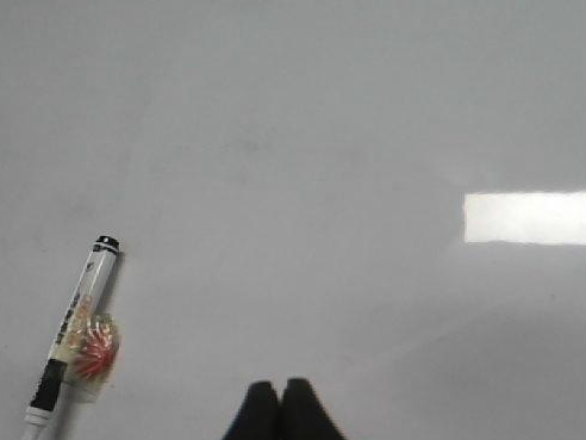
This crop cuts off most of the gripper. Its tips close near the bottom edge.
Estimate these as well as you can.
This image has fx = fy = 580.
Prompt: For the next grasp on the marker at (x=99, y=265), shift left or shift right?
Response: Left

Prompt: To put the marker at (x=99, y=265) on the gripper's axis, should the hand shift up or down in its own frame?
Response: Down

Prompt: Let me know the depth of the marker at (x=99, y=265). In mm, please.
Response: 372 millimetres

